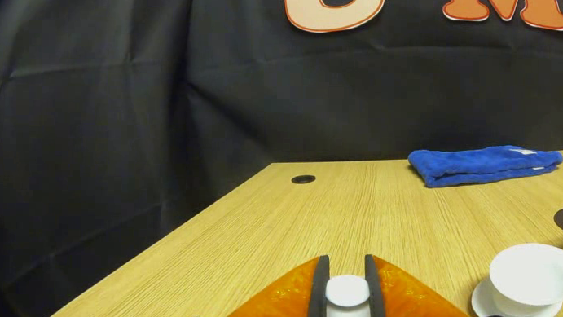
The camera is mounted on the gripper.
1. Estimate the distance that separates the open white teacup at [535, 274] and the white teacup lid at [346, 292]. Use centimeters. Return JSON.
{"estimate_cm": 16.3}
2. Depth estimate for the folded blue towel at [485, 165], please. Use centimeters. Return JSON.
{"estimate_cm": 41.2}
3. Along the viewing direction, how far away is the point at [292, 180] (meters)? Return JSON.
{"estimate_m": 0.620}
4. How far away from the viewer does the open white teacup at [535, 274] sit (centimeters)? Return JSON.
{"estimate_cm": 10.8}
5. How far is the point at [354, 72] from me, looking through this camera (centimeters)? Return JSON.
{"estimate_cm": 58.5}
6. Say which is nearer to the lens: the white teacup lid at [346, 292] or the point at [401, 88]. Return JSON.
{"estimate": "white teacup lid at [346, 292]"}
